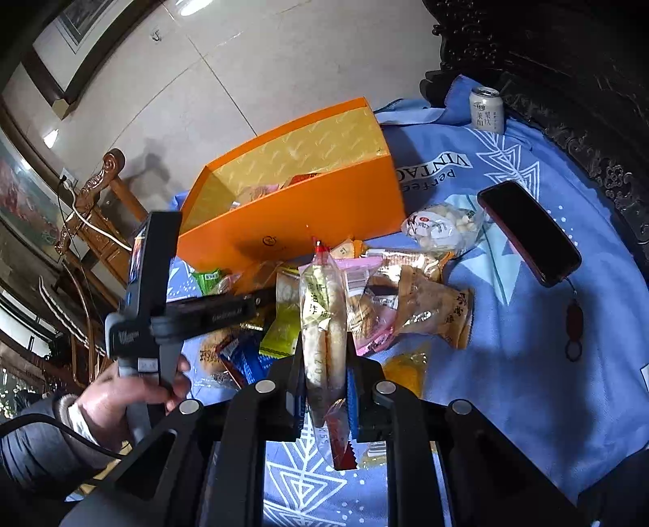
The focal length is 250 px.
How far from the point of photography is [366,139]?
1.314 feet

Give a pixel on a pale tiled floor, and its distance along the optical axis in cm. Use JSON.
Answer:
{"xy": [227, 81], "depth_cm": 38.4}

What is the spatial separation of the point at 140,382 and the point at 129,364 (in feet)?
0.06

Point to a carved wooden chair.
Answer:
[93,202]

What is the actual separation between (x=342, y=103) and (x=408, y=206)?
20.9cm

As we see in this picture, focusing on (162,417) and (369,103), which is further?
(369,103)

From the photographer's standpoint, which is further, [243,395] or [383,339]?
[383,339]

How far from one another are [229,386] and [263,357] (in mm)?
90

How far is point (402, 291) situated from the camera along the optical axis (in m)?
0.22

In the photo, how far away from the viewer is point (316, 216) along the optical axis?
11.22 inches

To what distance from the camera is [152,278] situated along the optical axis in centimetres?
15.2

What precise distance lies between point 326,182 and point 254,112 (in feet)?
1.26

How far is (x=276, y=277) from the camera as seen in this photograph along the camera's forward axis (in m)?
0.28

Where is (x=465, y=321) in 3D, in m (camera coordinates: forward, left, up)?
(0.210, -0.133, -0.043)

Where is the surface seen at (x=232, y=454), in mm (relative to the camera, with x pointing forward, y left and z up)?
(45, 22, -42)

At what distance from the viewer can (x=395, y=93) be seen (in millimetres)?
426

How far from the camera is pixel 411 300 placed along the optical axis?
20.9 cm

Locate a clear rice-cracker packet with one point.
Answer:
[322,324]

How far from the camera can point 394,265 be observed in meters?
0.25

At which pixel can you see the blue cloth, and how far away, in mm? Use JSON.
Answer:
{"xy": [527, 365], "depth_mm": 170}

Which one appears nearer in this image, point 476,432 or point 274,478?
point 476,432
